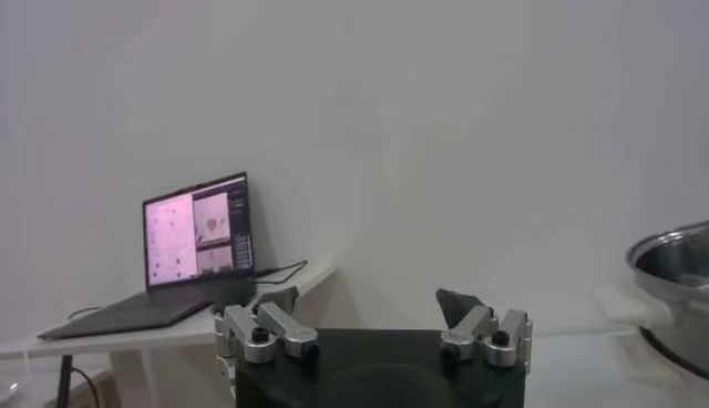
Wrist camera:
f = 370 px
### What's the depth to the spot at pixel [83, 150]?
~111.0 centimeters

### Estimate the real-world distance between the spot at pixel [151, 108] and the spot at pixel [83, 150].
~30.7 centimeters

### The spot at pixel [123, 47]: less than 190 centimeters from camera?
Yes

